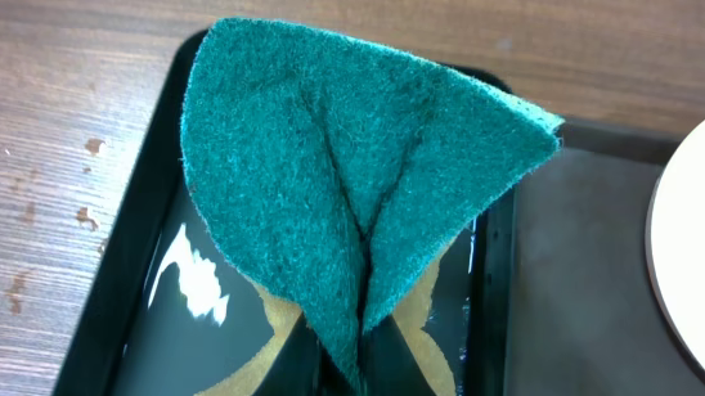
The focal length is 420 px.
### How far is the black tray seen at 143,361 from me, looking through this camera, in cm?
about 21 centimeters

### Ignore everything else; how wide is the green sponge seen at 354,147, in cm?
about 6 centimeters

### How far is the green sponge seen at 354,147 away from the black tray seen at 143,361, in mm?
about 192 millimeters

